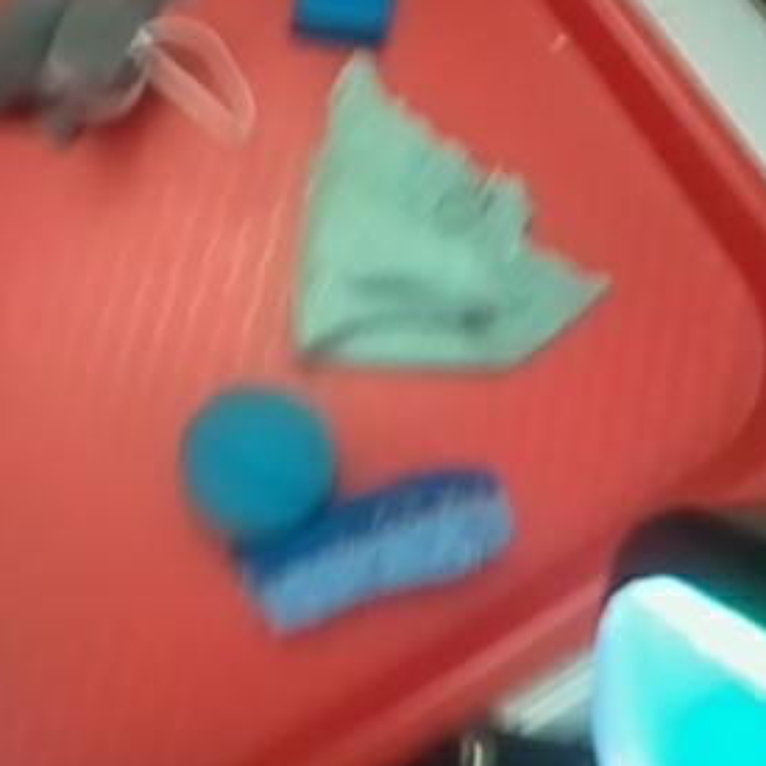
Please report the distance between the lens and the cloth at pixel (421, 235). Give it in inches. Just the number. 10.2
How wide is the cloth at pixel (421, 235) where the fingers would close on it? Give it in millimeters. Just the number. 82
